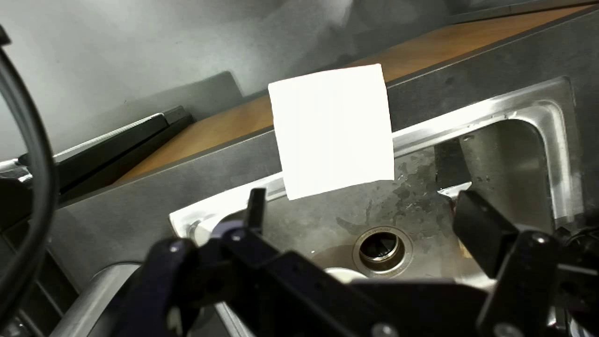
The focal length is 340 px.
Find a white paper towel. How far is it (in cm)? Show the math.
Pixel: (329, 103)
Endpoints: (323, 71), (344, 186)
Span in pixels = √((344 − 323)² + (186 − 71)²) = 117 px
True span ≈ 15.0 cm
Distance = focal length × true span ÷ span in pixels = 340 × 15.0 ÷ 117 = 43.6 cm
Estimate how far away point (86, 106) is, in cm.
122.8
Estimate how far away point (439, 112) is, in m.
0.429
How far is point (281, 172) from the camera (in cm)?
45.3
